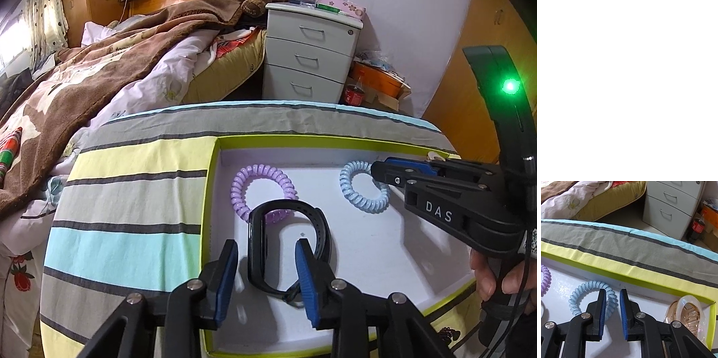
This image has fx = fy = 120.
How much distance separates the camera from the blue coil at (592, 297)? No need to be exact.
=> 5 inches
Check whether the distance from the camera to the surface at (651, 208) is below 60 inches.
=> yes
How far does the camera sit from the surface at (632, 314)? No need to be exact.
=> 3 inches
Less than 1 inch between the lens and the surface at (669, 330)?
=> no
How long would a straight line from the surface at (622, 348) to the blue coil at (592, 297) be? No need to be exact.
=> 3 inches
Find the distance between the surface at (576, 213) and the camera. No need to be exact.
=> 18 inches
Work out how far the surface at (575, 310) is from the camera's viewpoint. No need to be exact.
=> 5 inches
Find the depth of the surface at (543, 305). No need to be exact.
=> 5 inches
